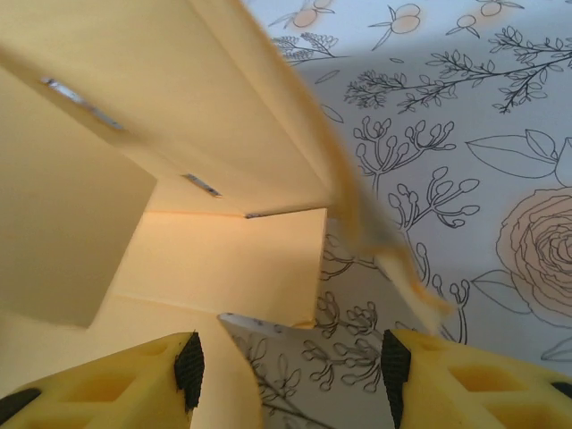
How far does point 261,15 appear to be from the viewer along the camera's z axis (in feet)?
0.574

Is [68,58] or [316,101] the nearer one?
[68,58]

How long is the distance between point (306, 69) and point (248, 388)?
0.425 ft

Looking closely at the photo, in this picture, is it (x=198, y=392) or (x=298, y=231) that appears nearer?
(x=198, y=392)

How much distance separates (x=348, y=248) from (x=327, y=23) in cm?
10.5

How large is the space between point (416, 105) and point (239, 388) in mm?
119

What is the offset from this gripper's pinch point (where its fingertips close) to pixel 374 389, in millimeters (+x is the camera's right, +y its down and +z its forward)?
(24, 17, 11)

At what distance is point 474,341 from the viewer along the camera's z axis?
9.8cm

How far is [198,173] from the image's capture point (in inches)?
4.39

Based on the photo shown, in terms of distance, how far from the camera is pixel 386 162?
0.125 m

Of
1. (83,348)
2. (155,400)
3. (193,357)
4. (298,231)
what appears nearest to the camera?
(155,400)

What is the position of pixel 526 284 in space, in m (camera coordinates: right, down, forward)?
(0.067, 0.020, 0.098)

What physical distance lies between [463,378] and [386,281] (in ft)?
0.142

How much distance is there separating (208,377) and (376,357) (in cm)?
6.0

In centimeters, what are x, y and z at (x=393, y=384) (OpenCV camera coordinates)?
(2.6, 4.2, 8.6)

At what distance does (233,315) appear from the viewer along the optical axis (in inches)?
5.06

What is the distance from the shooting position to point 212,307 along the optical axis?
132mm

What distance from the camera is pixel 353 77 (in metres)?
0.142

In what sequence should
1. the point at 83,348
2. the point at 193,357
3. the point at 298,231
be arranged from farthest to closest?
the point at 83,348, the point at 298,231, the point at 193,357

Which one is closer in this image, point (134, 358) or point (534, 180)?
point (134, 358)

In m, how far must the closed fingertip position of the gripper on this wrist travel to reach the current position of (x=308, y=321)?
0.023

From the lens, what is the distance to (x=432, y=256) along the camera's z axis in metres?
0.110

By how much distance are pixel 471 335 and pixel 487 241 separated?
28 millimetres

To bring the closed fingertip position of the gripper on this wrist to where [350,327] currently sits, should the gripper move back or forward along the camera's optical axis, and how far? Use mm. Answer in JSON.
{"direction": "forward", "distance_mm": 19}

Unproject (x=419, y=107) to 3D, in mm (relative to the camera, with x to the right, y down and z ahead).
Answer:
(48, -39, 127)

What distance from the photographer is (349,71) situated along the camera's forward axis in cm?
14.4

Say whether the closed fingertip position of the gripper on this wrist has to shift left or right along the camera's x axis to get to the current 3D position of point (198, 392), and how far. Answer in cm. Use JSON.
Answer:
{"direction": "left", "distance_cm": 2.5}
